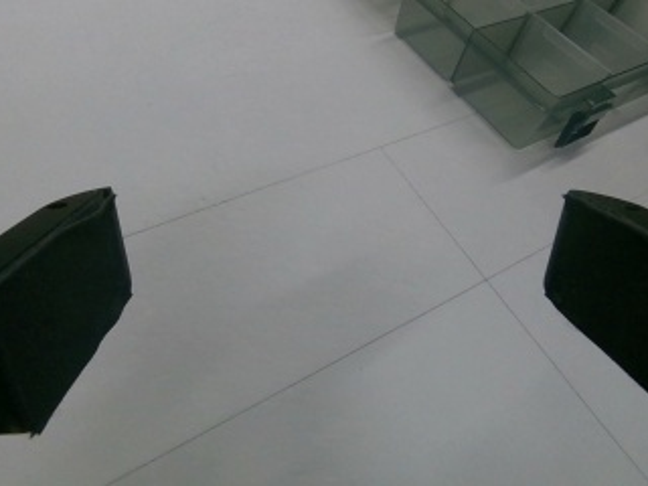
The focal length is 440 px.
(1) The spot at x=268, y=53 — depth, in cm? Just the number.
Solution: 27.4
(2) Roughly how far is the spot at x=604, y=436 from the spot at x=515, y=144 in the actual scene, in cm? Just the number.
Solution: 15.7
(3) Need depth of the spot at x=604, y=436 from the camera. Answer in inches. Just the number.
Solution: 7.1
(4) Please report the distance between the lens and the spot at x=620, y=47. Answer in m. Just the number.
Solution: 0.277
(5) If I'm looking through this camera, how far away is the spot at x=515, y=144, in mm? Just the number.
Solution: 259
